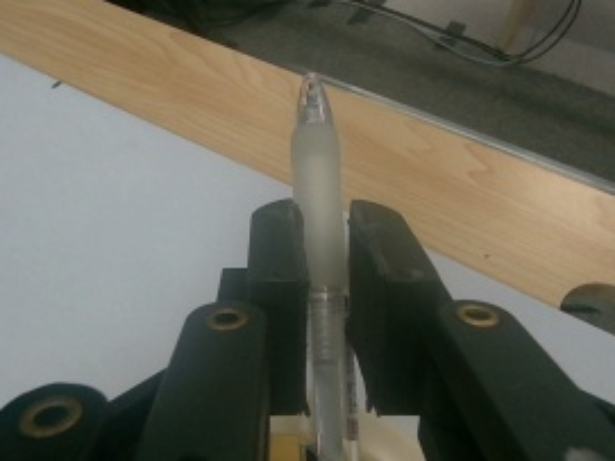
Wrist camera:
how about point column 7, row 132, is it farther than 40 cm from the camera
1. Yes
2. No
2
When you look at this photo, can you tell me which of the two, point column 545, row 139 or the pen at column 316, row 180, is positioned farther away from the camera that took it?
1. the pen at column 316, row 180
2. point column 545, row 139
2
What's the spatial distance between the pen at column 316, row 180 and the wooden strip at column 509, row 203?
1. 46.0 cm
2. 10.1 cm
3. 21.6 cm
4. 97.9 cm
3
